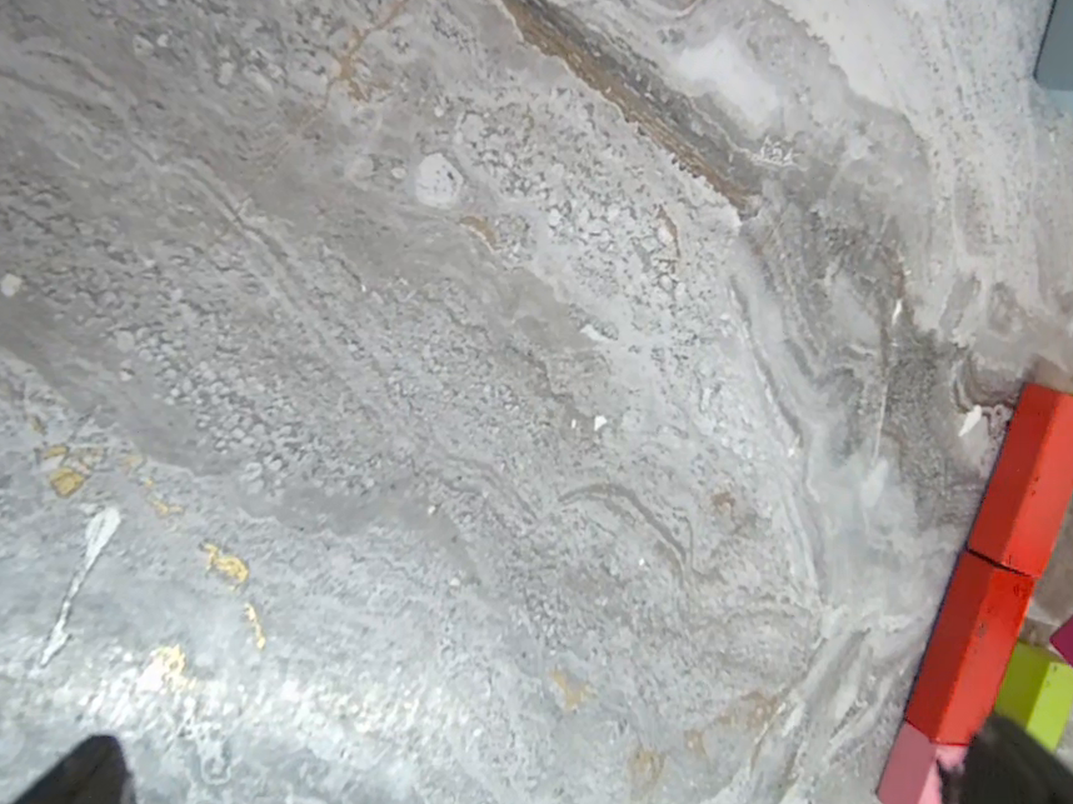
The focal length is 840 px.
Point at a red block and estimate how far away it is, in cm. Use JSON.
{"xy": [1032, 488], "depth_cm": 28.4}
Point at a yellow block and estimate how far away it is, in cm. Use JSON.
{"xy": [1039, 680], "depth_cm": 31.6}
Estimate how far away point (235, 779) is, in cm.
17.0
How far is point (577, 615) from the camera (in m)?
0.209
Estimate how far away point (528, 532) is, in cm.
19.7
